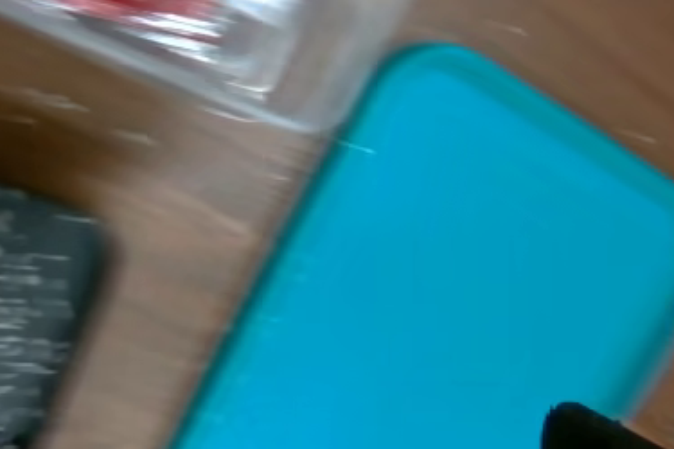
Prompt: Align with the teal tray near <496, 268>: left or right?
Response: Right.

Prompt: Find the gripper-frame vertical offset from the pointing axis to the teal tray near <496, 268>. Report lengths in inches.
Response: 5.2 in down.

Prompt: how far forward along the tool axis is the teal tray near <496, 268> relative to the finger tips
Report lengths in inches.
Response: 10.6 in.

